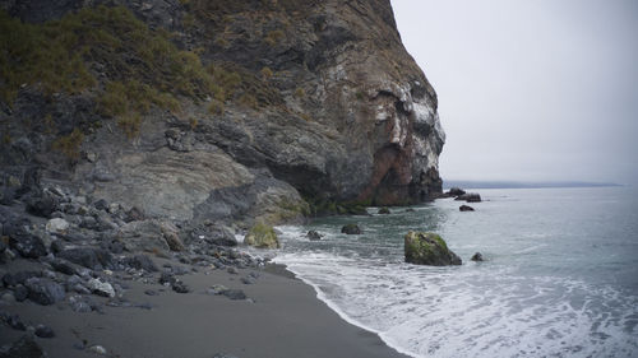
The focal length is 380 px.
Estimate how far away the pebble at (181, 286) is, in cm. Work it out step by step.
Endpoints: (171, 285), (190, 289)
True size ~ 30.5 cm
Size in the image = sqrt((190 - 171)**2 + (289 - 285)**2) = 19 px
Depth = focal length * true size / size in the image = 380 * 30.5 / 19 = 610.0 cm
